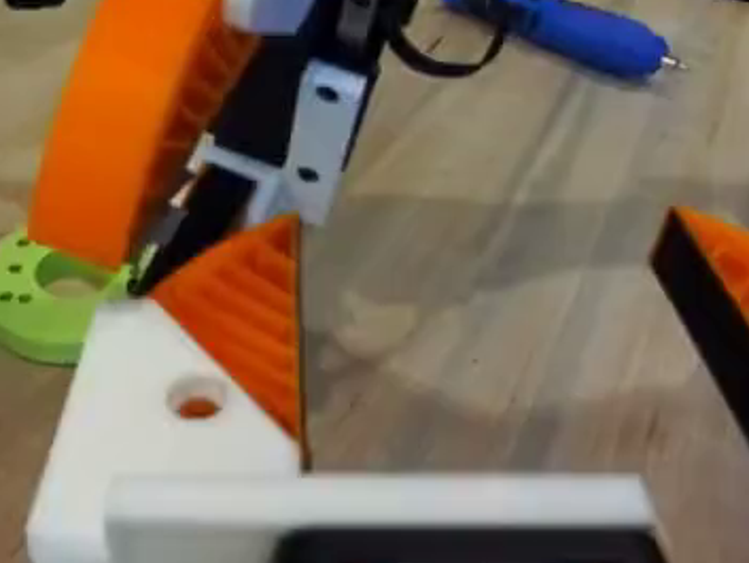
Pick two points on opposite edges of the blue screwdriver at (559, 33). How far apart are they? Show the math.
Actual span ≈ 4.3 cm
Opposite edges: (553, 52), (570, 1)
Span in pixels = √((570 - 553)² + (52 - 1)²) = 54 px
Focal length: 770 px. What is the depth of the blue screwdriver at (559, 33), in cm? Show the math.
Distance = focal length × actual span / span in pixels = 770 × 4.3 / 54 = 61.3 cm
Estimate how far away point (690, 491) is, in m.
0.334
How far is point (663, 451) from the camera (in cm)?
35.0
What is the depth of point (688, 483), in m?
0.337
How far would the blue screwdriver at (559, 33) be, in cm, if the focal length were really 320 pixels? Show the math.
Distance = focal length × actual span / span in pixels = 320 × 4.3 / 54 = 25.5 cm
